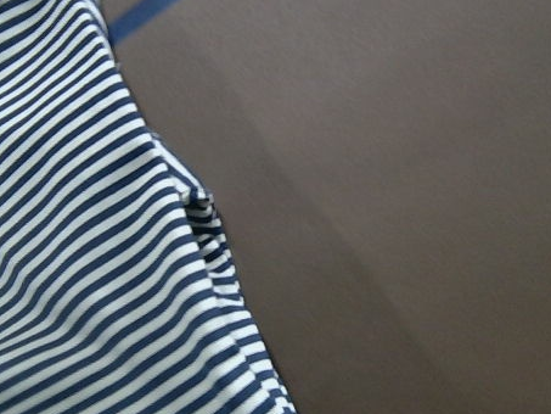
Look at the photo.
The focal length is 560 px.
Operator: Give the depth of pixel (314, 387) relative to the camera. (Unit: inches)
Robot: It's about 7.8 inches away.
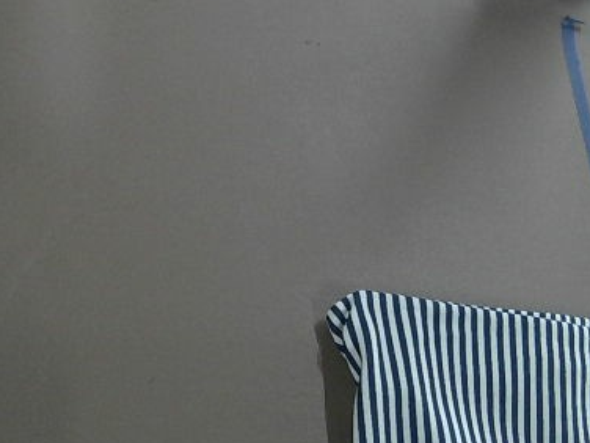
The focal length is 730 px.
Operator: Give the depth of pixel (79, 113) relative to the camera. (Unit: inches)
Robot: It's about 14.3 inches away.
